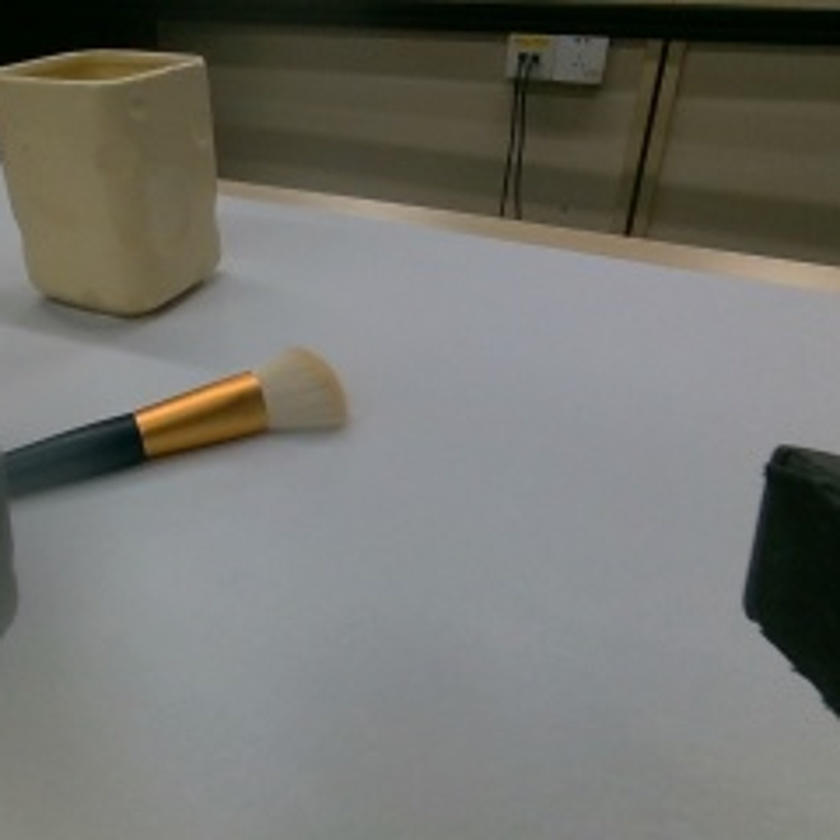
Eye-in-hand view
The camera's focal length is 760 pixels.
**Question:** I want to know how far the brush at (x=281, y=393) is from the camera. Give it in centimeters.
**Answer:** Estimated at 27.6 cm.

**Question:** In this image, is the cup narrower than 20 cm?
**Answer:** Yes.

**Question:** Length of the straight line joining the brush at (x=281, y=393) and the cup at (x=103, y=117) in centimeters?
**Answer:** About 14.2 cm.

